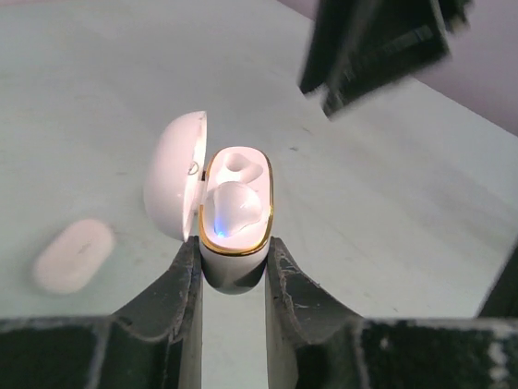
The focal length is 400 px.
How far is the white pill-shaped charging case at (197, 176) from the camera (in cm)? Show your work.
Actual size ≈ 4.7 cm
Opposite edges: (160, 135), (266, 251)
Size in pixels = √((266 − 160)² + (251 − 135)²) = 157 px
Distance = focal length × actual size ÷ size in pixels = 400 × 4.7 ÷ 157 = 12.0 cm
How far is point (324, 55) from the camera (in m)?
0.271
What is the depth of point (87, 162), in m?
0.386
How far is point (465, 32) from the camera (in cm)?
65.4
